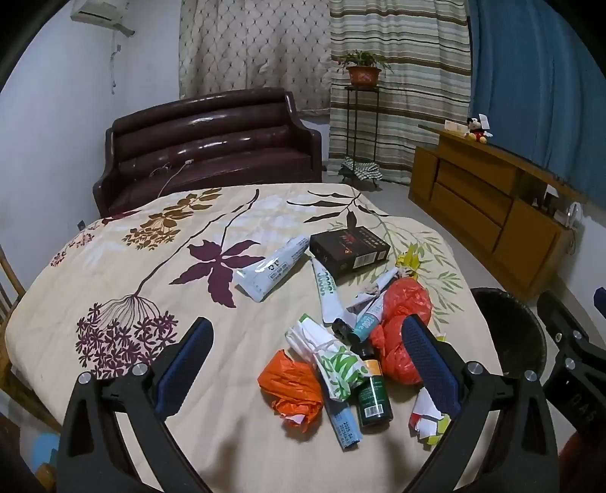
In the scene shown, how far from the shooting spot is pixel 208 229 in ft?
1.18

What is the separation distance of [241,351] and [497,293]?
0.50 metres

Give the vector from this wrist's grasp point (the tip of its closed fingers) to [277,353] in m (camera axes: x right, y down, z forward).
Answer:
(-0.020, 0.037, 0.027)

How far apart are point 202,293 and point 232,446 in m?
0.17

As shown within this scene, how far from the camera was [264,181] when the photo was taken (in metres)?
1.75

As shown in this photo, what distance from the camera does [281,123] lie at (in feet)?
6.84

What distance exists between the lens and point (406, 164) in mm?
2064

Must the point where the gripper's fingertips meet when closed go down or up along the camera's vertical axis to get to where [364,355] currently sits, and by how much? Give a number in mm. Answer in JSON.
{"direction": "down", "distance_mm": 45}

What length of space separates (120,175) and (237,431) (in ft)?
7.58

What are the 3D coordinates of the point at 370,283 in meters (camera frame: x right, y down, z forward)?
(0.069, 0.031, 0.242)

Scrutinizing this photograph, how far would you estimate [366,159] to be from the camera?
82.27 inches

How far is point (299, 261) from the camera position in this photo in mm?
294

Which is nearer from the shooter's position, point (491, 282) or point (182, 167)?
point (491, 282)

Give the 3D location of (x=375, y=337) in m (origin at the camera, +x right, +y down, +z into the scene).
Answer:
(0.058, 0.068, 0.178)

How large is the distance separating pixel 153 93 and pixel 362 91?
7.304 ft

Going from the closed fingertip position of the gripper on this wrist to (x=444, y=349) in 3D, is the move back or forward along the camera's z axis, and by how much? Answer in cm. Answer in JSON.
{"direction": "back", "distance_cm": 5.6}

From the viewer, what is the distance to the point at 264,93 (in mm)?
1877

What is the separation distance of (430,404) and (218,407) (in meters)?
0.16

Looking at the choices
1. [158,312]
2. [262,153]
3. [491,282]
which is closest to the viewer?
[158,312]

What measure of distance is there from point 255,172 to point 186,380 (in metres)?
1.77

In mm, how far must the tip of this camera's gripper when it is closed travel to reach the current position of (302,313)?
102

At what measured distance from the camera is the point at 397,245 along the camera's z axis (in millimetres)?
319

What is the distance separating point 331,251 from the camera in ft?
0.85

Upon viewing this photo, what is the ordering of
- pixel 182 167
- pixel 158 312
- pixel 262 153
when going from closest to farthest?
pixel 158 312, pixel 182 167, pixel 262 153

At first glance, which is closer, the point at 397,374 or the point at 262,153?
the point at 397,374

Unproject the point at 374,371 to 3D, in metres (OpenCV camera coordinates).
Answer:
(0.052, 0.088, 0.155)
